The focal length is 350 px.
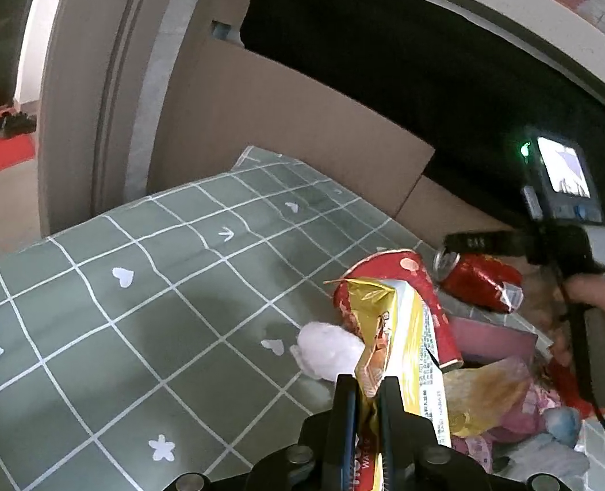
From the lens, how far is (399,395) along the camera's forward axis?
0.310 ft

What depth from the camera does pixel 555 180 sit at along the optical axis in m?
0.187

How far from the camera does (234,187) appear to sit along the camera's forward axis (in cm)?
34.2

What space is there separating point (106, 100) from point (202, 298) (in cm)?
51.1

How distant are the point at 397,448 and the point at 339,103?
1.447 feet

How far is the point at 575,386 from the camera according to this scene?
0.174 m

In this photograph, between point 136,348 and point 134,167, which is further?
point 134,167

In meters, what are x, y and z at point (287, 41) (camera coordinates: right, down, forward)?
(-0.032, -0.289, 0.443)

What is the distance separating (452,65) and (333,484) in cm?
41.2

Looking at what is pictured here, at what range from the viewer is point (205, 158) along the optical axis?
602 mm

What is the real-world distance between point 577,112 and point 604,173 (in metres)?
0.075

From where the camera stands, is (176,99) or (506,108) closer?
(506,108)

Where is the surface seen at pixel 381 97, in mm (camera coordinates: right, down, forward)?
(91, -187, 406)

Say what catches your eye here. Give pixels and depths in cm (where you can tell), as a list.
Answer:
- white tissue wad [324, 349]: 18.6 cm
- dented red can [478, 277]: 32.6 cm
- pink box [484, 338]: 21.7 cm
- green checked tablecloth [106, 335]: 16.9 cm
- red paper cup [398, 272]
- black bag [421, 76]: 36.6 cm

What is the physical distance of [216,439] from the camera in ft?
0.496

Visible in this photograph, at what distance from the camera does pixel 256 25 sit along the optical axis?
458 mm

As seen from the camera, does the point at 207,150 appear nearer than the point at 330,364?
No

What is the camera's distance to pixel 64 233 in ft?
0.686
